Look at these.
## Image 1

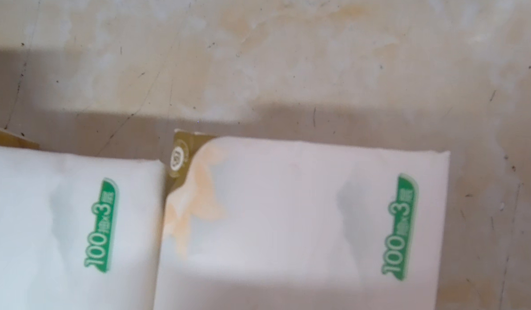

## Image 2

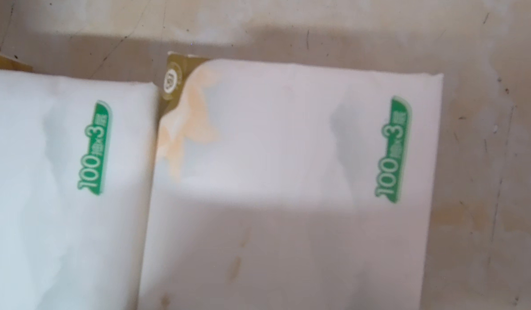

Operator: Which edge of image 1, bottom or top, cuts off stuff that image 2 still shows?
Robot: bottom
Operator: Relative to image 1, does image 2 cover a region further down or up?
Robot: down
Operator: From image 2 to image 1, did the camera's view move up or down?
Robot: up
